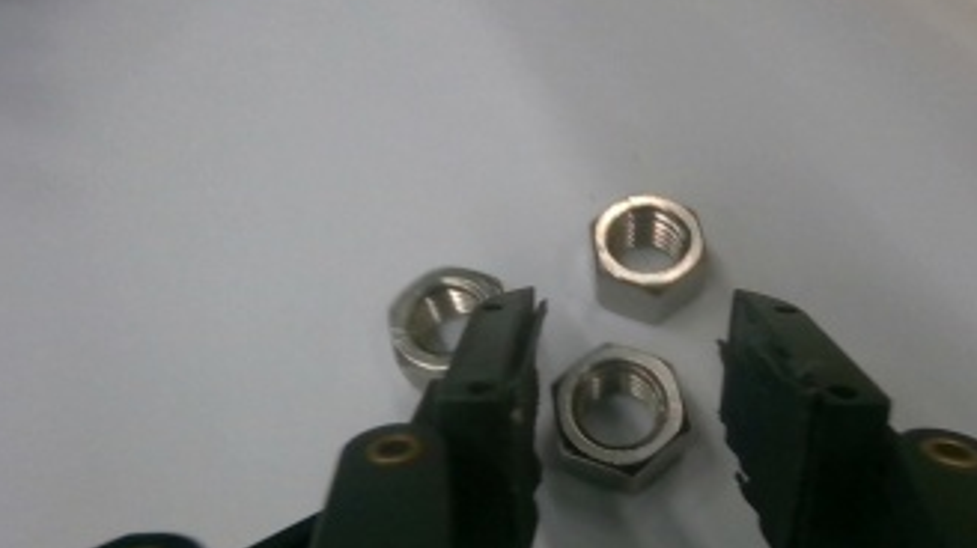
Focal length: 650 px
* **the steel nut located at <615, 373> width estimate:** 2.0 centimetres
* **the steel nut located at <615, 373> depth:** 11.2 centimetres
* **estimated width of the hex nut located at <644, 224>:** 2.0 centimetres
